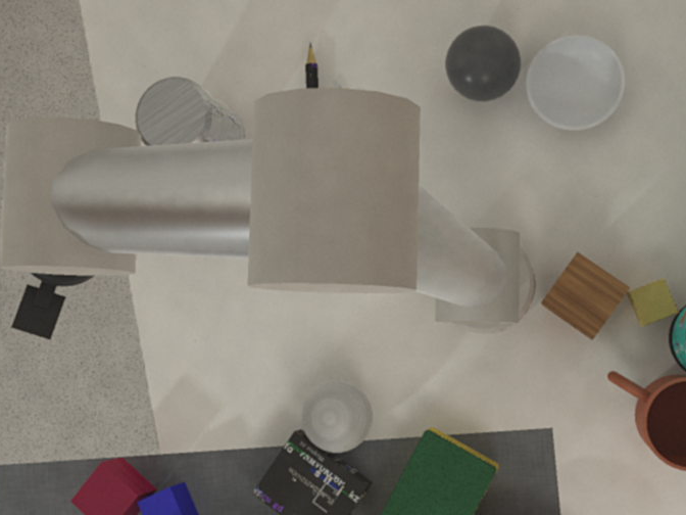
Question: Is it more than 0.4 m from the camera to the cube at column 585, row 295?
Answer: Yep.

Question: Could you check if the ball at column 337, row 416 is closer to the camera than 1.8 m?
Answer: Yep.

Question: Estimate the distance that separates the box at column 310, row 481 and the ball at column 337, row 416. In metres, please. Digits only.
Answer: 0.081

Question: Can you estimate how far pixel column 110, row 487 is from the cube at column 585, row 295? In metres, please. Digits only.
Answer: 0.481

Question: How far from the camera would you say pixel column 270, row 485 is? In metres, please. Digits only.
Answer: 1.015

